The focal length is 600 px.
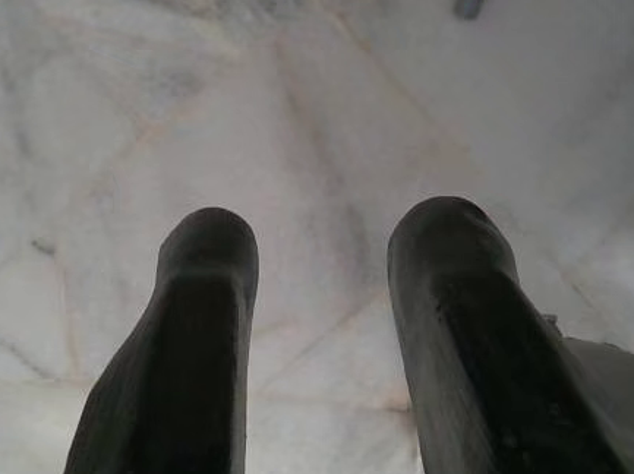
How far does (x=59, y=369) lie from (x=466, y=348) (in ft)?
2.203

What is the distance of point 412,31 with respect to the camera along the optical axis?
2.022ft

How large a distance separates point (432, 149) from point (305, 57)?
163mm

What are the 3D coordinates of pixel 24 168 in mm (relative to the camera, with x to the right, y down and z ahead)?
(-328, -76, 654)

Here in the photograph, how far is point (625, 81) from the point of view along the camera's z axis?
23.77 inches

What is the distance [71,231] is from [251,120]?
23.3 centimetres

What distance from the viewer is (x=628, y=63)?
1.981 ft

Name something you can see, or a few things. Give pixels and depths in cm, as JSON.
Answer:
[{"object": "pale marble floor", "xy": [30, 82], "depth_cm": 65.2}]

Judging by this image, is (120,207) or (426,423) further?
(120,207)

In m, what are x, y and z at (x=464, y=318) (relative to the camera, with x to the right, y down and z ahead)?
(0.017, 0.009, 0.069)

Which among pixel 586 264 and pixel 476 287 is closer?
pixel 476 287

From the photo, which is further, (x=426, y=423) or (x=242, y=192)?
(x=242, y=192)

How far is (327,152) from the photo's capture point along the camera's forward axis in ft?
2.040

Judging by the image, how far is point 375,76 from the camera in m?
0.618

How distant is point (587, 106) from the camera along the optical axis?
605 millimetres

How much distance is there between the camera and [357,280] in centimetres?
62.0

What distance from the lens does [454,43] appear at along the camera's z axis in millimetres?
613

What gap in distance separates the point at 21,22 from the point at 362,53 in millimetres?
386
